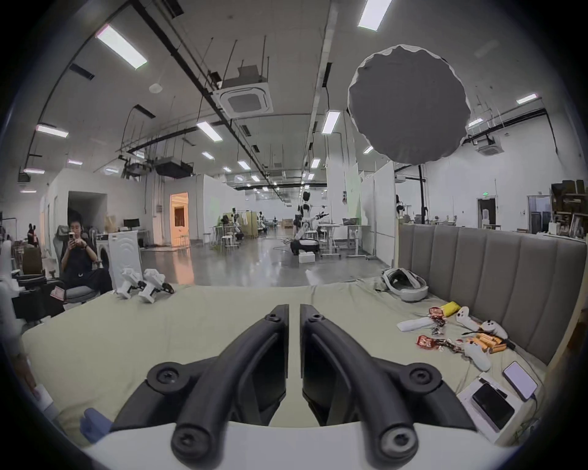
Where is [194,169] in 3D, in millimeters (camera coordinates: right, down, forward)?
(-4388, -2907, 6595)

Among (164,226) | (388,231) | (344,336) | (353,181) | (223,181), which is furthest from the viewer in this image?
(223,181)

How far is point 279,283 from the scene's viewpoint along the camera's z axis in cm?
245.0

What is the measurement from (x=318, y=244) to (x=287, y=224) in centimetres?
323.5

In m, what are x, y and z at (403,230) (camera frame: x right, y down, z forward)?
(0.682, -0.030, 0.949)

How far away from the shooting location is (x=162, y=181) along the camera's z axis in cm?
608.9

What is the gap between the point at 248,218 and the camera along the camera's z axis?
23.173 ft

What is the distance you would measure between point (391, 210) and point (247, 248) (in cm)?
437.1

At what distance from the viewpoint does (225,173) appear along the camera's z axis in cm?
734.4

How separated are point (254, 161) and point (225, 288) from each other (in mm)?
7172

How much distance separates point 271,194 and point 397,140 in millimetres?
6749

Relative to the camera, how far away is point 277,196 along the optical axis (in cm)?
735.5

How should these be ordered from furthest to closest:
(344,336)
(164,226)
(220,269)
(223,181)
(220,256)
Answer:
(223,181), (164,226), (220,256), (220,269), (344,336)

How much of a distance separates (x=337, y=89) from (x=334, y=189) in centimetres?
340.9

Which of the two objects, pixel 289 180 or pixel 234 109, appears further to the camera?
pixel 289 180

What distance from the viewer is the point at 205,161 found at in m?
6.719

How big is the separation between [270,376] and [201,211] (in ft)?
24.459

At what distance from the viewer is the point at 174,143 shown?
17.402ft

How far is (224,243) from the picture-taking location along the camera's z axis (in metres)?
5.906

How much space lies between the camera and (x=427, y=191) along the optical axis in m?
6.846

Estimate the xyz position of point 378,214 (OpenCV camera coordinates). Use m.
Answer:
(1.637, -0.405, 3.126)

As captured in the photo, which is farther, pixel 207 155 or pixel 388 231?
pixel 207 155

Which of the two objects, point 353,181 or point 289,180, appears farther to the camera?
point 289,180
